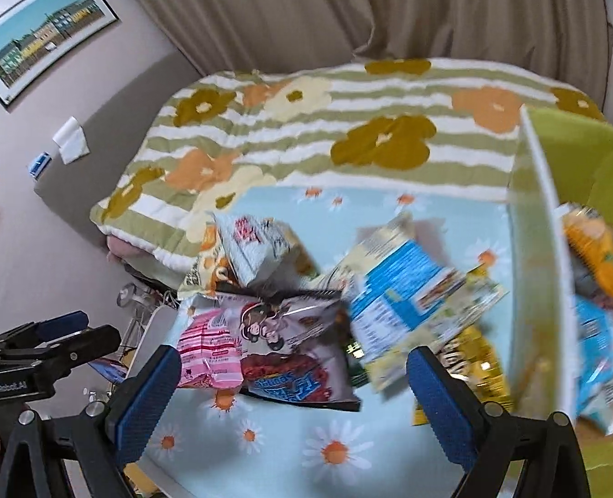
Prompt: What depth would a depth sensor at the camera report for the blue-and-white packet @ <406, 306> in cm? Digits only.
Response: 17.0

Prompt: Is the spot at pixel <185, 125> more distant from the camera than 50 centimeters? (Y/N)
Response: Y.

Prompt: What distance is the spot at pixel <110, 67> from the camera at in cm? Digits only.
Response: 87.0

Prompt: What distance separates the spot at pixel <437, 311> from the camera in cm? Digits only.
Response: 16.8

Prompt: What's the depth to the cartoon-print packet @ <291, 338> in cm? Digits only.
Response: 19.5

